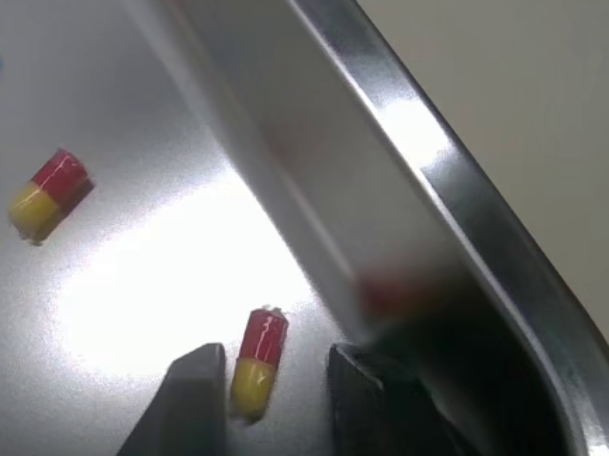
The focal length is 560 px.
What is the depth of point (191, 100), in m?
0.120
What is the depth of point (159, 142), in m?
0.117
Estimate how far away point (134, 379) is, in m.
0.106
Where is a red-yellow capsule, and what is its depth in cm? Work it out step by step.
Position in the image: (265, 332)
Edge pixels: (245, 415), (271, 308)
Size in the image = √((271 - 245)² + (415 - 308)²) = 110 px
Real size ≈ 2.0 cm
Distance = focal length × real size / size in the image = 560 × 2.0 / 110 = 10.2 cm
